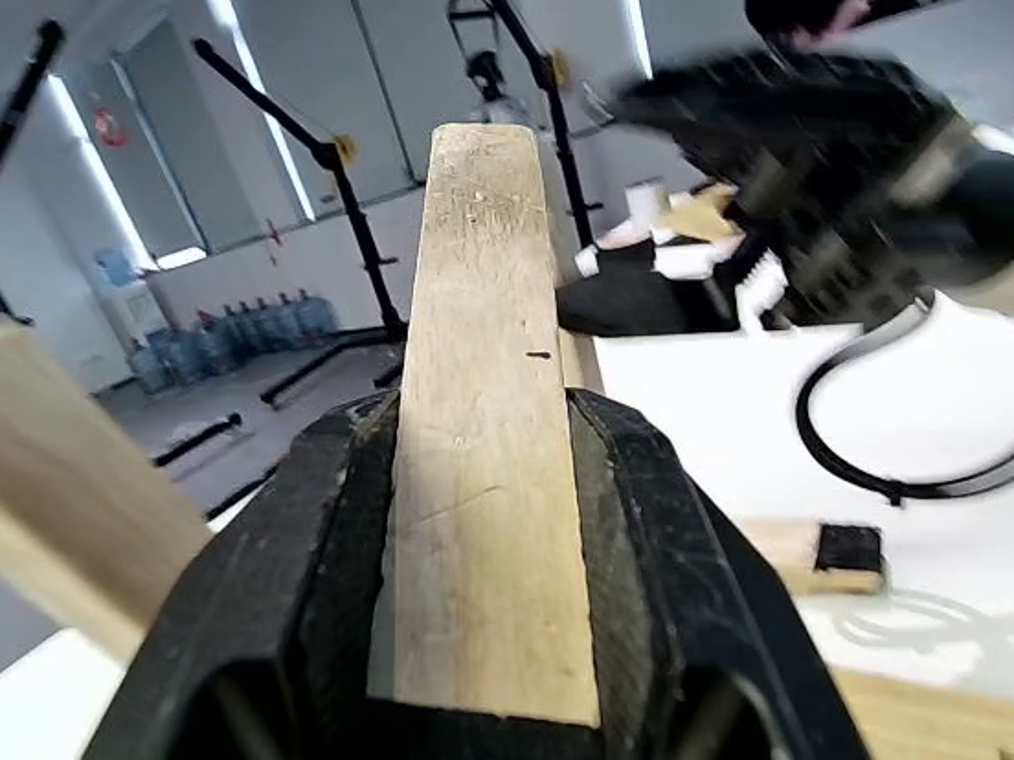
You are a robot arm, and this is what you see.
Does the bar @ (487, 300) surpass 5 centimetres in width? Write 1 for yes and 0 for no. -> 0
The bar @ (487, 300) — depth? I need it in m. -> 0.111 metres
